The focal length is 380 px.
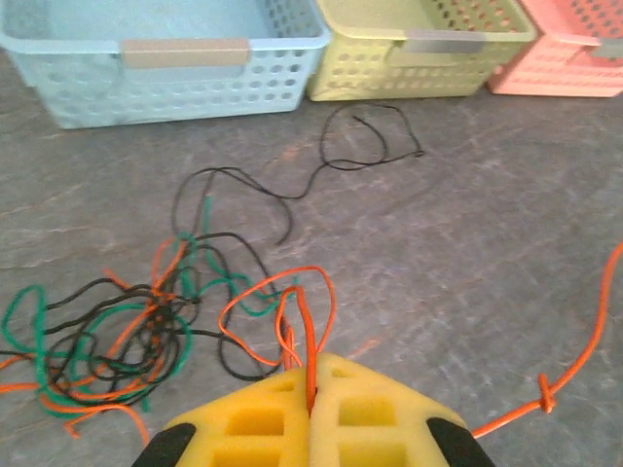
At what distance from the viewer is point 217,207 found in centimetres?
29.0

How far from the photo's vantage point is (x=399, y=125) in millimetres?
372

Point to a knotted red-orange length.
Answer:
(544, 400)

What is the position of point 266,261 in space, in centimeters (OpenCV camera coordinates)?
(-3.0, 2.0, 28.0)

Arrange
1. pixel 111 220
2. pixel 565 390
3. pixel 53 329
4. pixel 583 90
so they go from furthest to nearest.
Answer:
pixel 583 90 → pixel 565 390 → pixel 111 220 → pixel 53 329

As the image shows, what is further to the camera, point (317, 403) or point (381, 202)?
point (381, 202)

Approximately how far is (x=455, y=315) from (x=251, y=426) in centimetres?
25.9

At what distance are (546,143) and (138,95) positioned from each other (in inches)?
16.02

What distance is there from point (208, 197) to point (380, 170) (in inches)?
5.97

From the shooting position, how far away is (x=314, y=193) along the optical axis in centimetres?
31.6

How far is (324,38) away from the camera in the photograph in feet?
0.90

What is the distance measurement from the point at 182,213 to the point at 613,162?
18.29 inches

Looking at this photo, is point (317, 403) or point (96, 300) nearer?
point (317, 403)

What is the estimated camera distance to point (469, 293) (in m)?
0.31

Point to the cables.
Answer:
(146, 320)

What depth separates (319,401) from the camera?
7.0 cm

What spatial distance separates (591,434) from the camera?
279mm

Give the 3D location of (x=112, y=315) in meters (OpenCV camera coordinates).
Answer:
(-0.123, 0.051, 0.241)

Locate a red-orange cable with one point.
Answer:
(310,355)

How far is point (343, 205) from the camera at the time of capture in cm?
31.7
